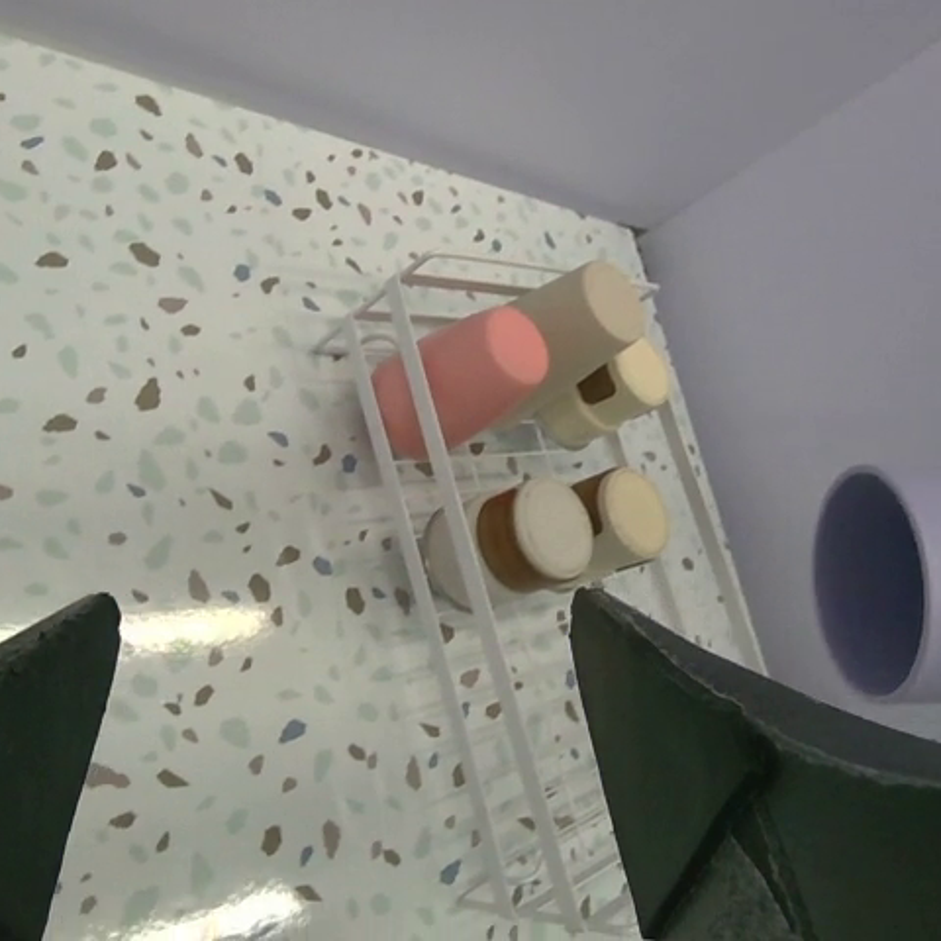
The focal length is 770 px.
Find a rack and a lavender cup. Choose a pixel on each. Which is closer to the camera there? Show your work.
Rack: at (544, 841), depth ≈ 42.1 cm
Lavender cup: at (896, 602), depth ≈ 26.4 cm
Depths: 26.4 < 42.1
Closer to the camera: lavender cup
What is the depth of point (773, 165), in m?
0.84
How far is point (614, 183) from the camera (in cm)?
84.1
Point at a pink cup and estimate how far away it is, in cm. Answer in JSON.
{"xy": [487, 361], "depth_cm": 44.8}
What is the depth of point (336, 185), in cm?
63.5
